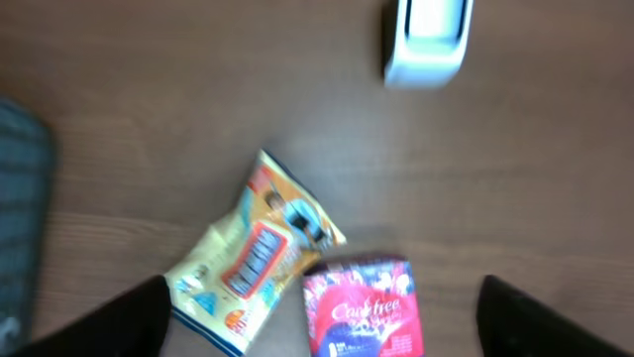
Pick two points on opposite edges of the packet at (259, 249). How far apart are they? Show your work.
Real size ≈ 20.9 cm
Endpoints: (193, 330), (307, 191)
Apparent size = sqrt((307 - 193)^2 + (330 - 191)^2) = 180 px
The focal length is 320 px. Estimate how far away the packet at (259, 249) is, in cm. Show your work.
Distance from the camera = focal length * real size / apparent size = 320 * 20.9 / 180 = 37.2 cm
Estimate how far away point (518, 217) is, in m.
0.456
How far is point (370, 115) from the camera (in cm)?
43.1
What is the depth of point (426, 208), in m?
0.438
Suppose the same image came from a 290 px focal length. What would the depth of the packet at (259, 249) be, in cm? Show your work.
Distance from the camera = focal length * real size / apparent size = 290 * 20.9 / 180 = 33.7 cm
